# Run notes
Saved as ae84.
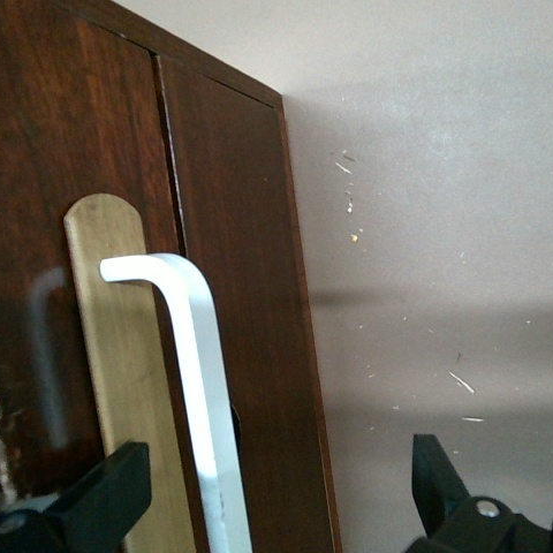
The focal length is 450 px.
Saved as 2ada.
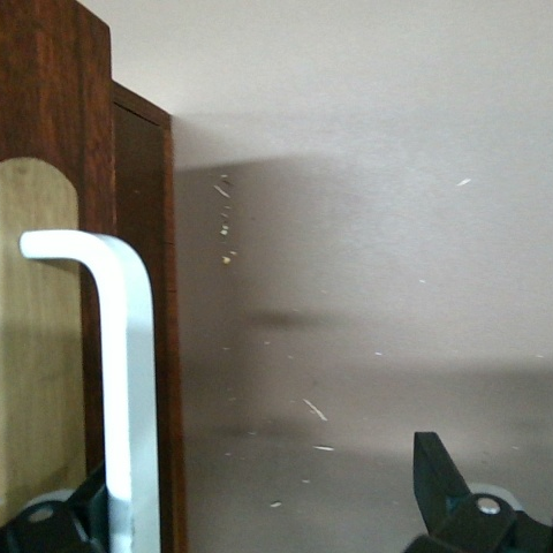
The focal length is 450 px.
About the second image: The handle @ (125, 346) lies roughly 79 mm from the fingertips.
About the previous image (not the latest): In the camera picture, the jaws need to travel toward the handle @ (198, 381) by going up.
